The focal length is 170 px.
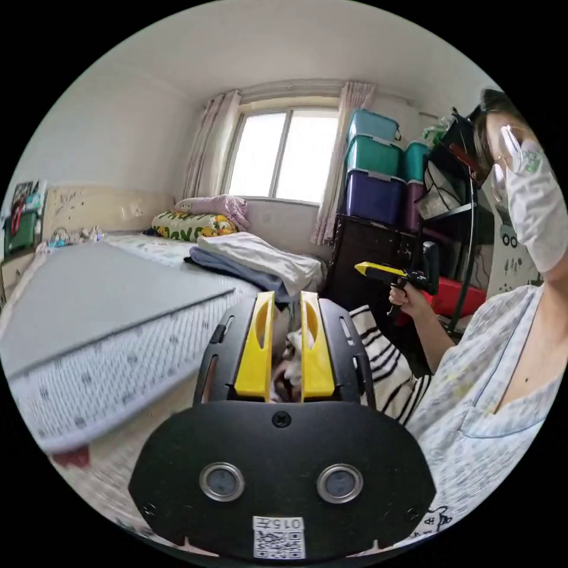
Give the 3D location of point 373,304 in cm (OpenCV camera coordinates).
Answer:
(78.6, 13.0, 136.4)

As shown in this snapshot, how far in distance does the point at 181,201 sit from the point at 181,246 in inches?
60.36

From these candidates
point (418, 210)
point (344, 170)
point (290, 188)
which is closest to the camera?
point (418, 210)

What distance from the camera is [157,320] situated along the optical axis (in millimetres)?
200

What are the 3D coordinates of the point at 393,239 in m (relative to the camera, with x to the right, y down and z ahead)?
(0.919, -0.427, 1.212)

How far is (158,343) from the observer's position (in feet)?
0.556

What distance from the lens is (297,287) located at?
56.2 centimetres

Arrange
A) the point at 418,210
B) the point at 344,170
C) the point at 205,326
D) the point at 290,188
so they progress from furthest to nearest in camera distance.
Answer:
the point at 290,188 → the point at 344,170 → the point at 418,210 → the point at 205,326

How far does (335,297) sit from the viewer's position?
153.4cm

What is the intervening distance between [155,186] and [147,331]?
3.591 m

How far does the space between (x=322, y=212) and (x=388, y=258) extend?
104.0 centimetres

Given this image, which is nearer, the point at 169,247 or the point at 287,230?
the point at 169,247

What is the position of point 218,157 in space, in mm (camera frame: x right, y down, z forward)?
(-1147, -2229, 2139)

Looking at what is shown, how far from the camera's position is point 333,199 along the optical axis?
5.920 ft

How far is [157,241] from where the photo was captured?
1387 mm

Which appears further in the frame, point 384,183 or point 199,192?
point 199,192

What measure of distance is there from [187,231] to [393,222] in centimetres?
218.6

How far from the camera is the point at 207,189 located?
2.325m

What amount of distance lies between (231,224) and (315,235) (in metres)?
1.104

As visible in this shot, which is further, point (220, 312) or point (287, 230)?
point (287, 230)

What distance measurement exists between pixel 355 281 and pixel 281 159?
225.8 centimetres

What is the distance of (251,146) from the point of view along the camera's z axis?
2.259m

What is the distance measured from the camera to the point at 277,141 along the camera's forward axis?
2113 mm
